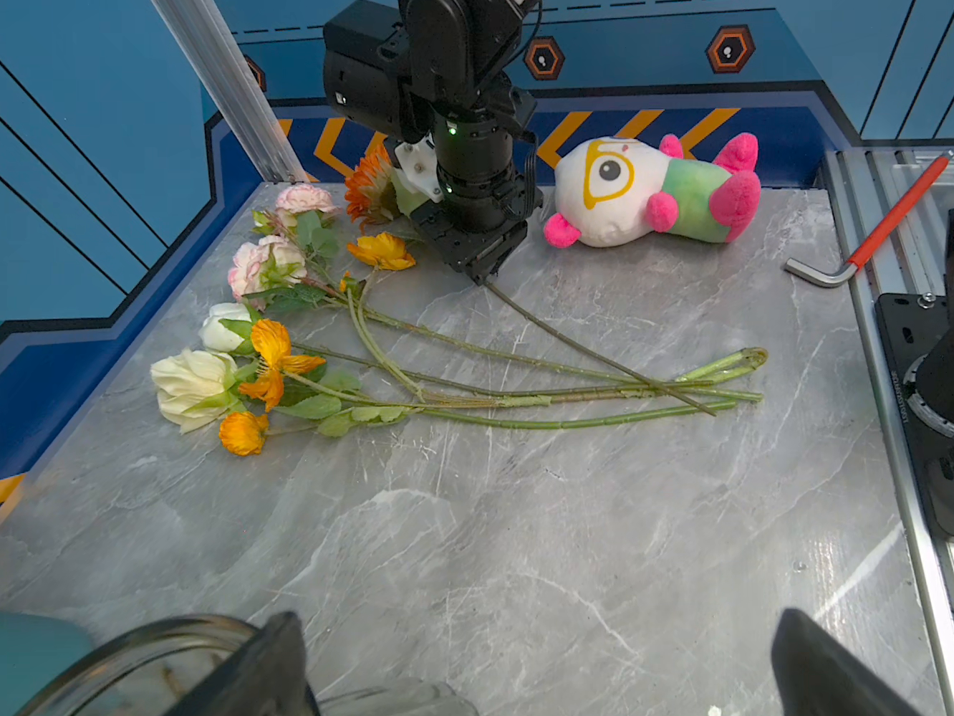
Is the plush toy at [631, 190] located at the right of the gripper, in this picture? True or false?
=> True
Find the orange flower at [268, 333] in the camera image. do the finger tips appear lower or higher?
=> In the camera image, the finger tips appear lower than the orange flower at [268, 333].
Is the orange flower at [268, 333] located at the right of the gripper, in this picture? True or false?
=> False
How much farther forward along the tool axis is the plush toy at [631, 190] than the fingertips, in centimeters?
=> For the fingertips to be even with the plush toy at [631, 190], the arm must advance 40.1 centimeters.
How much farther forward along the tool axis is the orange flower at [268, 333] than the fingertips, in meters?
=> Measured along the approach axis, the fingertips are short of the orange flower at [268, 333] by 0.297 meters.
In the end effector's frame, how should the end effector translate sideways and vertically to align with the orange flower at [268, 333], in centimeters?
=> In the end effector's frame, pointing the fingers straight at the orange flower at [268, 333] calls for a shift of 21.3 centimeters to the left and 6.7 centimeters down.
